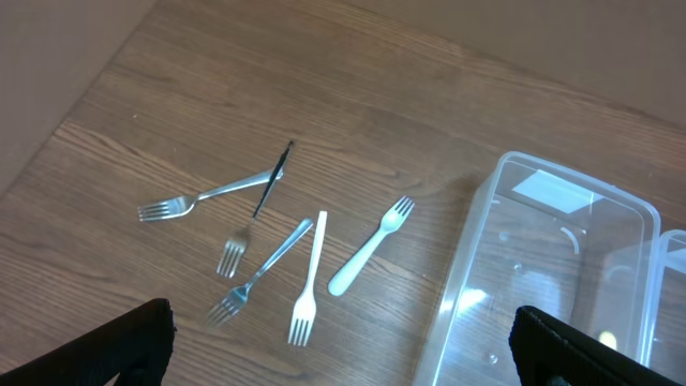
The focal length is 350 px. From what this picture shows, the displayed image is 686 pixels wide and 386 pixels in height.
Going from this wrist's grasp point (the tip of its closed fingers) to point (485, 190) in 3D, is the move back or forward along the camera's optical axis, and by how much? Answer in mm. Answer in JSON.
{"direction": "forward", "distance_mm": 320}

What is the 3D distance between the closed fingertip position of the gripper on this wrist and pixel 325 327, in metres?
0.354

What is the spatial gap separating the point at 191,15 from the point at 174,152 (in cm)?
24.8

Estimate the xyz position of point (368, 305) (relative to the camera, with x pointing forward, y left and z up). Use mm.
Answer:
(434, -30, -138)

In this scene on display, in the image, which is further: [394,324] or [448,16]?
[448,16]

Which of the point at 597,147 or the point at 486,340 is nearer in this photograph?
the point at 486,340

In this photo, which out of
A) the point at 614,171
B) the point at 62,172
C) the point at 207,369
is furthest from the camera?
the point at 614,171

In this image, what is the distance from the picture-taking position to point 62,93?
0.485 metres

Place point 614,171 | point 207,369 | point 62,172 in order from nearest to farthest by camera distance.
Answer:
1. point 207,369
2. point 62,172
3. point 614,171

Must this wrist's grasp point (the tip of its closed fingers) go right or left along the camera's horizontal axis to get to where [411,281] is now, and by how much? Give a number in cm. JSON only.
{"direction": "right", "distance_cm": 8.6}

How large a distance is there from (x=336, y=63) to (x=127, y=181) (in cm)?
34.9

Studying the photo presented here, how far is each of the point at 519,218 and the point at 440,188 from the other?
0.115 metres

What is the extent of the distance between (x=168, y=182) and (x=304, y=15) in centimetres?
34.7

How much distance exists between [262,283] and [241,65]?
0.333m

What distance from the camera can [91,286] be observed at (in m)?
0.428

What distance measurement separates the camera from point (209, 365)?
406 mm

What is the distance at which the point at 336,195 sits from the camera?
47.8cm

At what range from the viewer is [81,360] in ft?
0.207

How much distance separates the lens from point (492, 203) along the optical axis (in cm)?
48.2

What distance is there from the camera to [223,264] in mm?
443

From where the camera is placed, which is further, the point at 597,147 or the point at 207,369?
the point at 597,147

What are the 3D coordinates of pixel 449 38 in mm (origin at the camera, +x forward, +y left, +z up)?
(569, -173, 256)

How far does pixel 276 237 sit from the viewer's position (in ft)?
1.499

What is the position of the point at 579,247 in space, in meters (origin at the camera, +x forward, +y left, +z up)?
(0.467, -0.318, -0.072)

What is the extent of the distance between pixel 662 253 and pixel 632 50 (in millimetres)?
276

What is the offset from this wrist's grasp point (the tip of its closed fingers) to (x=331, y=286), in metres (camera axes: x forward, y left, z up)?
(0.342, 0.015, -0.083)

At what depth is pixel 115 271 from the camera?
0.435 meters
